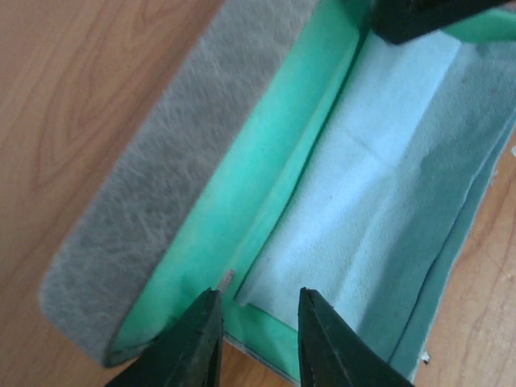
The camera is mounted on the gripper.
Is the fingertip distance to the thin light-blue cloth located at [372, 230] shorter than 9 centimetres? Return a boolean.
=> true
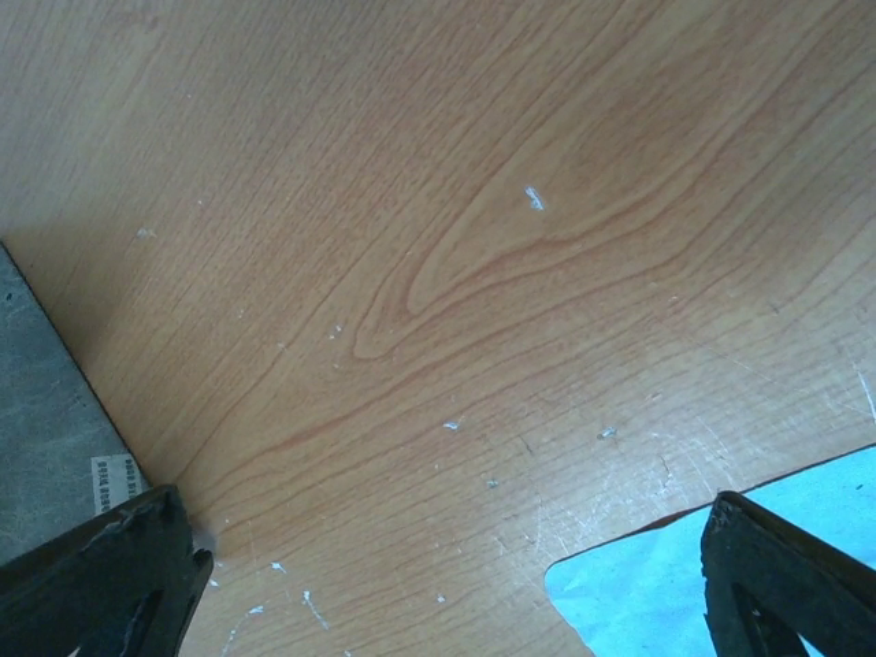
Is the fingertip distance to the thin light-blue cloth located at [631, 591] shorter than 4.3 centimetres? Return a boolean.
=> false
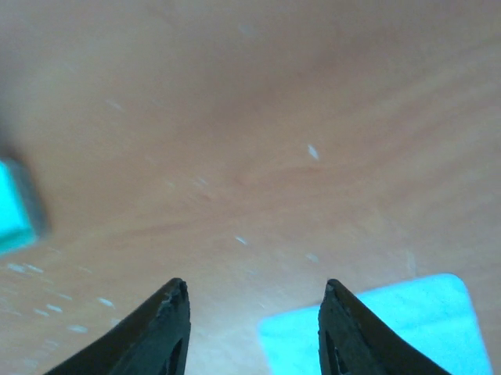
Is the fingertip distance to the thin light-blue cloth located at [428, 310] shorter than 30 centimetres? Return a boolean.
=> true
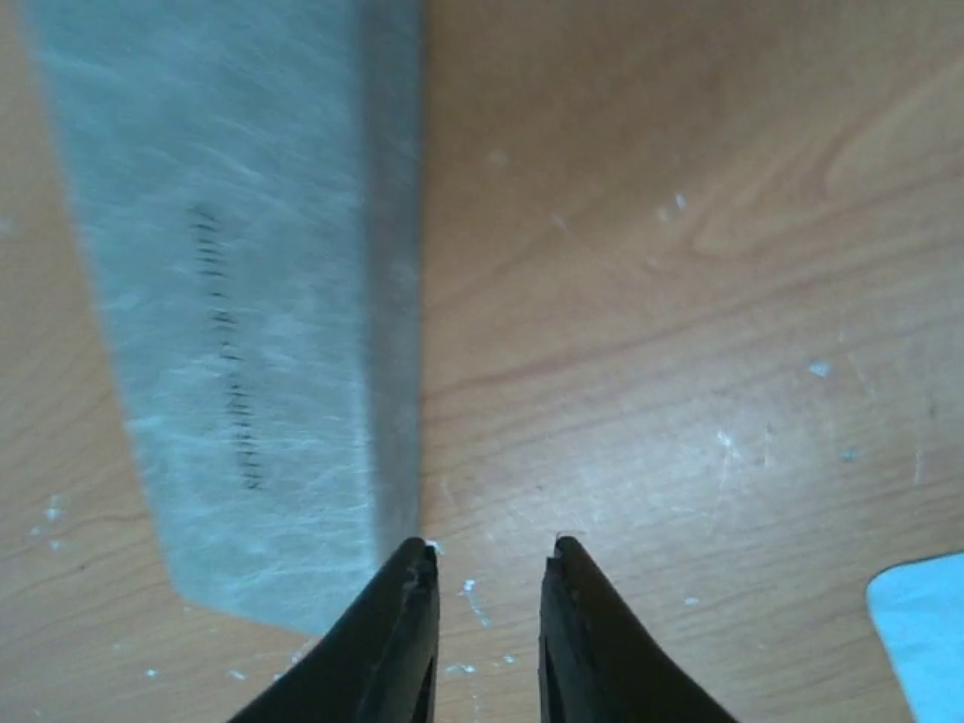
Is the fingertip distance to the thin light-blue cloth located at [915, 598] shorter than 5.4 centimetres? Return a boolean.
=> false
